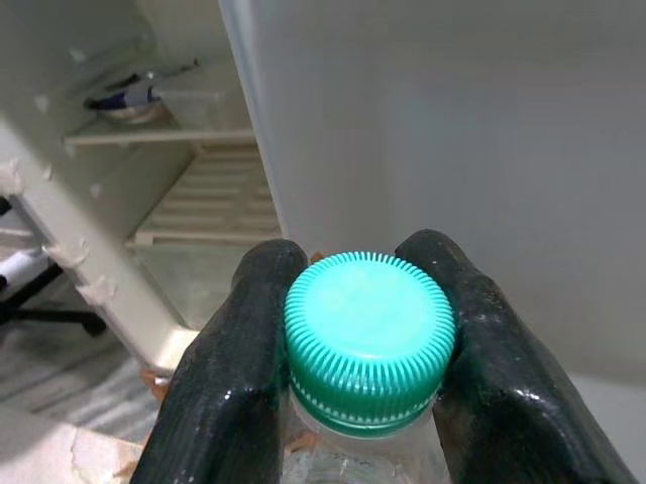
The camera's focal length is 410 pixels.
- Determine the additional camera distance of the point at [298, 161] over the point at [378, 334]. Measure in m. Roughly is fine.
- My estimate is 0.13 m.
- Estimate the distance between the camera and the point at [300, 278]. Measure in m. Roughly is fine.
- 0.07 m or so.
- Find the depth of the point at [317, 364]. Measure in m. Roughly is fine.
- I'd estimate 0.06 m.
- Depth reading at the point at [460, 282] in m? Roughly is fine.
- Close to 0.07 m.
- distance from camera to the point at [354, 330] in m? Roughly is fine.
- Around 0.06 m.
- The point at [460, 282] from the point at [317, 364], distance in m? Roughly is fine.
- They're about 0.03 m apart.
